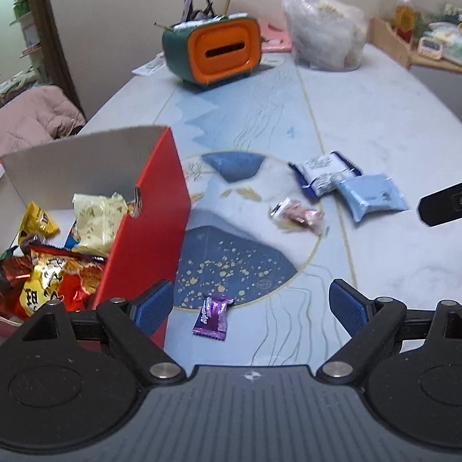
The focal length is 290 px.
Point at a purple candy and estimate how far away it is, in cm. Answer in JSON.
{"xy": [212, 317], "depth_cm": 23.9}
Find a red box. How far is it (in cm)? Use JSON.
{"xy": [145, 234], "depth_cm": 21.8}
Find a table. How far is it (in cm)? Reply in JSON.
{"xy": [412, 148], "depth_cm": 40.3}
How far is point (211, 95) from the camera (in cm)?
57.8
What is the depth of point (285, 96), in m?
0.548
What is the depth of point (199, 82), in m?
0.566
